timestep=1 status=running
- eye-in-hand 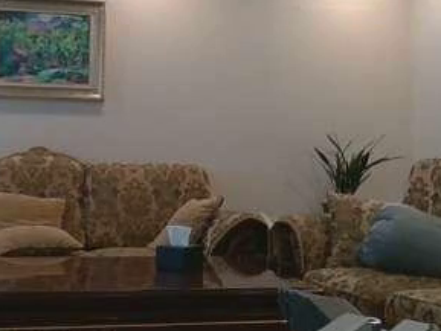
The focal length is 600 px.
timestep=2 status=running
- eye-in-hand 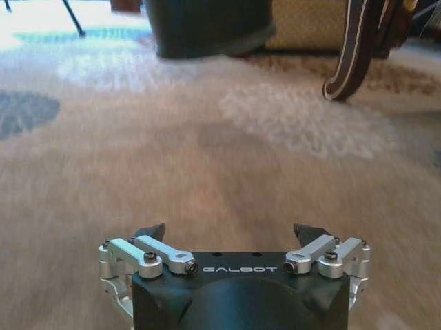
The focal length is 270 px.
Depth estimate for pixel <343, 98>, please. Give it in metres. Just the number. 0.80
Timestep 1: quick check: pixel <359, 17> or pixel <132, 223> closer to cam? pixel <132, 223>
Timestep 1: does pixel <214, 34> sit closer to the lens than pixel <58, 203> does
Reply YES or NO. NO.
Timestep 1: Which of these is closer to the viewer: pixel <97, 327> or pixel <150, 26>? pixel <97, 327>
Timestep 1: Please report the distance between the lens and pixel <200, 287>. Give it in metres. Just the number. 1.78
